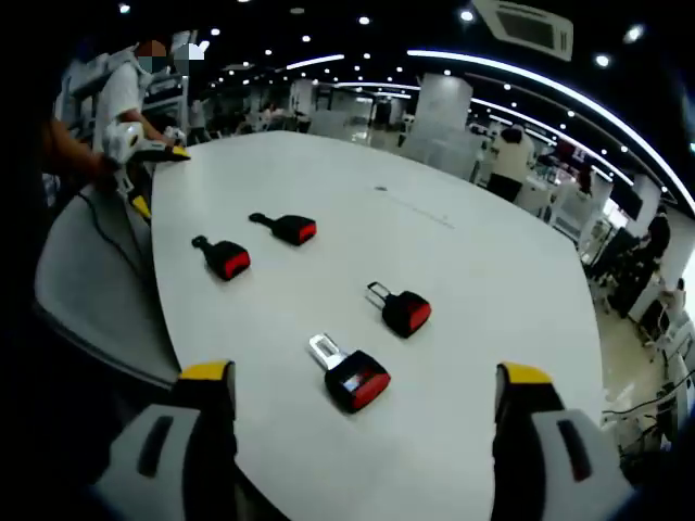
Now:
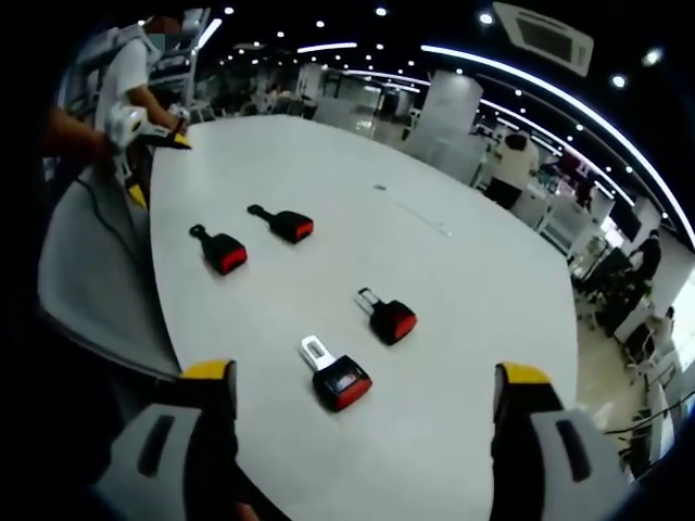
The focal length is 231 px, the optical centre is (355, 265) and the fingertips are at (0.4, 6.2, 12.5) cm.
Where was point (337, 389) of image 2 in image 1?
[353, 387]
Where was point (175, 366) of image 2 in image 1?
[178, 373]
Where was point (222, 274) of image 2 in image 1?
[225, 280]
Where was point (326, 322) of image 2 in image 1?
[335, 320]
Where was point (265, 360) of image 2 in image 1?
[273, 361]
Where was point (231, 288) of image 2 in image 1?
[235, 293]
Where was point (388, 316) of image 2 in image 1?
[400, 308]
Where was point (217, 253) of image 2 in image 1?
[220, 259]
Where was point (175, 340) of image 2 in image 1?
[177, 348]
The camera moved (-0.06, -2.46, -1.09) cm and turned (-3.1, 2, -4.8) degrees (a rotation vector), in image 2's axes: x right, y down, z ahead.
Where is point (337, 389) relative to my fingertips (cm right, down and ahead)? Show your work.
Same point in image 1: (353, 387)
Lens distortion: too large to triangulate
Depth by eye ≈ 19.8 cm
Right of the camera ≈ -1.7 cm
Down from the camera ≈ 11.9 cm
Offset = (right, down, depth) − fingertips = (-1.7, 11.9, 19.8) − (0.4, 6.2, 12.5) = (-2.1, 5.7, 7.3) cm
Would closing now pinch that exact spot? no
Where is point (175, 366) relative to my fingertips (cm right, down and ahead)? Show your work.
Same point in image 1: (178, 373)
Lens distortion: too large to triangulate
Depth by eye ≈ 18.8 cm
Right of the camera ≈ -21.0 cm
Down from the camera ≈ 11.7 cm
Offset = (right, down, depth) − fingertips = (-21.0, 11.7, 18.8) − (0.4, 6.2, 12.5) = (-21.4, 5.5, 6.3) cm
Would closing now pinch that exact spot? no
